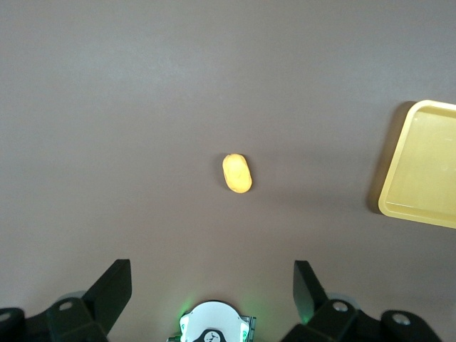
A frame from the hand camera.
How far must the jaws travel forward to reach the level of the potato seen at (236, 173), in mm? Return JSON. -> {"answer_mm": 415}
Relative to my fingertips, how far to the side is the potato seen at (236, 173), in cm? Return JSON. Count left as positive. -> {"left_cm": -2.4}
